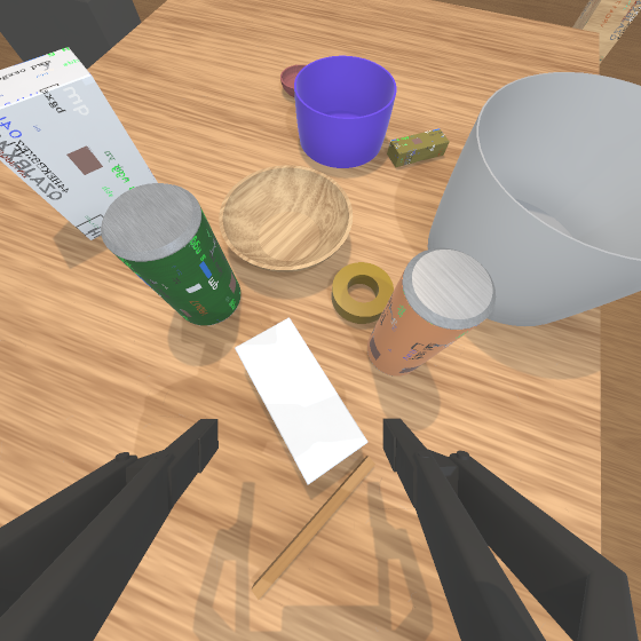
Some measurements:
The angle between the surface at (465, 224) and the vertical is 3 degrees.
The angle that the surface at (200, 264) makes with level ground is 90 degrees.
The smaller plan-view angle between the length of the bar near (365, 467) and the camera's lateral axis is 44 degrees.
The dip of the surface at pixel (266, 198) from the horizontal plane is 44 degrees.
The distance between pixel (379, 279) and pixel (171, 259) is 19 cm.
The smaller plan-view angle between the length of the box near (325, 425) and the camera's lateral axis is 58 degrees.
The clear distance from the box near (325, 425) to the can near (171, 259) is 5 cm.
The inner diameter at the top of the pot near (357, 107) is 12 cm.
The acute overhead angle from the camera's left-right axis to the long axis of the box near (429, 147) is 20 degrees.
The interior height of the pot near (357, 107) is 6 cm.
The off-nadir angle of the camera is 22 degrees.
